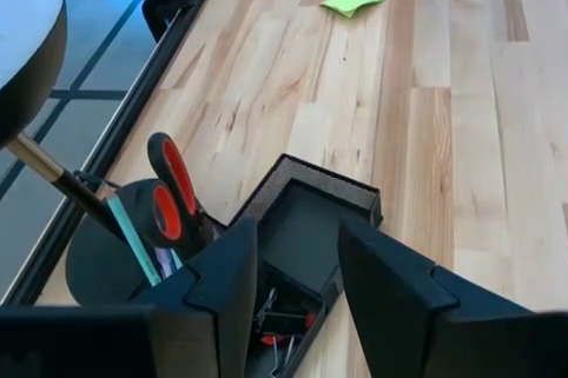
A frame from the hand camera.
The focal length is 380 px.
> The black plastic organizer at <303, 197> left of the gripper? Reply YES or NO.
NO
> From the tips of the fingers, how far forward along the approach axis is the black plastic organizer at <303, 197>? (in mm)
257
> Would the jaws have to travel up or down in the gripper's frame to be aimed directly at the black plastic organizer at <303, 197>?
down
